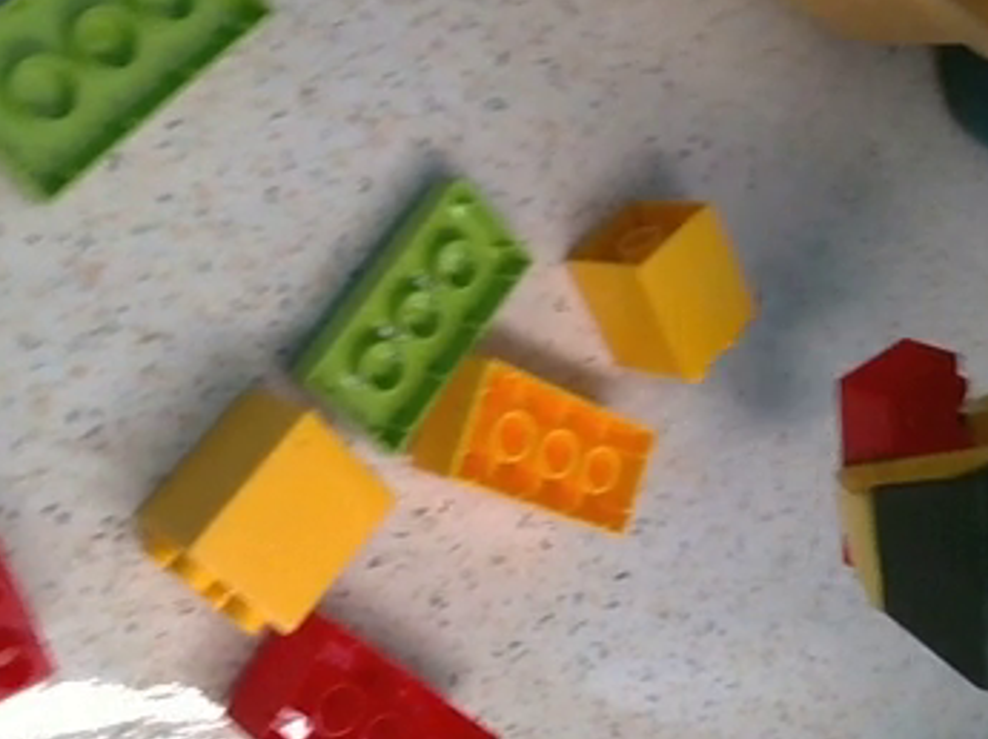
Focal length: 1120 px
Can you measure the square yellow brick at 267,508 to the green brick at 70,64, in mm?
95 mm
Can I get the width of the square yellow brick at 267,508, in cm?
4.1 cm
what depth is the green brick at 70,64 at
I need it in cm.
21.2 cm
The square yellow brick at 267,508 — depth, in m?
0.231 m
